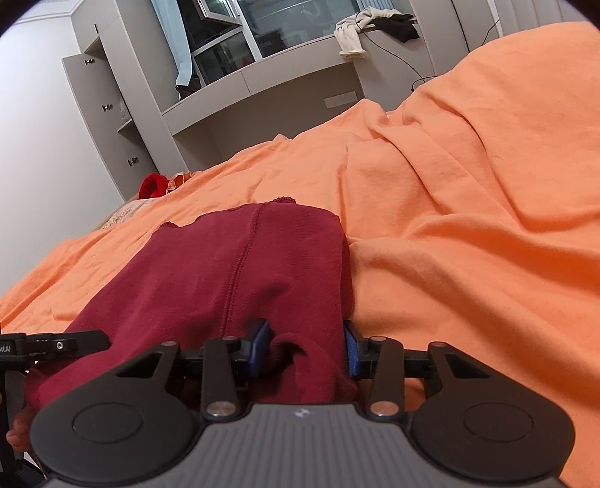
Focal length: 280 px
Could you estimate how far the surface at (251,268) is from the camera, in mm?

155 mm

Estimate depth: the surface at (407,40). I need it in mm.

1164 mm

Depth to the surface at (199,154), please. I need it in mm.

2076 mm

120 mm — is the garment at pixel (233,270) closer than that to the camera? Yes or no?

no

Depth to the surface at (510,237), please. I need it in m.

0.132 m

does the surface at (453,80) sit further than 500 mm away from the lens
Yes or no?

no

